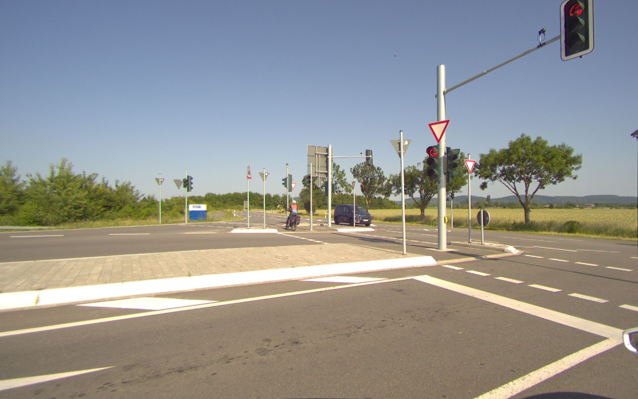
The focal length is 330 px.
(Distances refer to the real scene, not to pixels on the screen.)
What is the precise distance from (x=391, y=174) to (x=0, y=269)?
48649 millimetres

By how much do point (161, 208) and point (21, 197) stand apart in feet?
48.6

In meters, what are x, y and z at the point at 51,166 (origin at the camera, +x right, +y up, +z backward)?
(-22.74, 2.84, -27.58)

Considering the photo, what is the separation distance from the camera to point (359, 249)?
30.5 ft

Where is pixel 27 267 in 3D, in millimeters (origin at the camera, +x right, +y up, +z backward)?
(-5272, -1129, -5863)

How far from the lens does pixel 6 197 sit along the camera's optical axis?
2966cm

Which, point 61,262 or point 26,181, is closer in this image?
point 61,262

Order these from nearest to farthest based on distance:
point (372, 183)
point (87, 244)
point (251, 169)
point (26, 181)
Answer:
point (87, 244) → point (251, 169) → point (26, 181) → point (372, 183)

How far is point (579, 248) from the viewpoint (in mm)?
11924

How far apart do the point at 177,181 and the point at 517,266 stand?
23.1 metres

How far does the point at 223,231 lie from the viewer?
51.2 feet

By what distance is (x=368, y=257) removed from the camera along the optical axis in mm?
7645

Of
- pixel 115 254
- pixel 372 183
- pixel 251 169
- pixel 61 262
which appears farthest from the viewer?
pixel 372 183

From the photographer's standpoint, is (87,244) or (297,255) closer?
(297,255)

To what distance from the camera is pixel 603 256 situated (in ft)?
32.7

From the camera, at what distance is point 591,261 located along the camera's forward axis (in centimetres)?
885

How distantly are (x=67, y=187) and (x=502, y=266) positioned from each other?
3247 centimetres

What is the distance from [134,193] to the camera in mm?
37132

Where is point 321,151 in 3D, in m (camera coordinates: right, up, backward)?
(0.03, 3.79, -25.37)

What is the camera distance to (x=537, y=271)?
7.27m

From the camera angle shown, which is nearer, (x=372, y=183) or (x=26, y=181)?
(x=26, y=181)

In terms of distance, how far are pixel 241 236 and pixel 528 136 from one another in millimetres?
31207

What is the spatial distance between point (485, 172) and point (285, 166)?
82.8 feet
